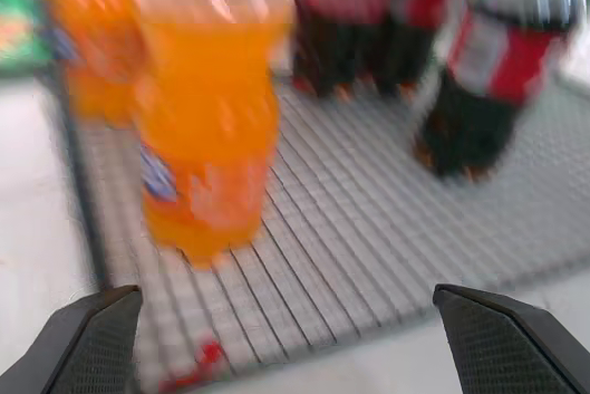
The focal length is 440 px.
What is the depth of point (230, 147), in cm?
18.0
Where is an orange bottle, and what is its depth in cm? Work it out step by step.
Pixel: (209, 113)
Opposite edges: (138, 126), (277, 127)
Apparent size = sqrt((277 - 138)^2 + (127 - 126)^2) = 139 px
True size: about 5.8 cm
Distance = focal length * true size / apparent size = 440 * 5.8 / 139 = 18.4 cm
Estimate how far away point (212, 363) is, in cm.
19.3
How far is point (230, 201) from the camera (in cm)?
20.0
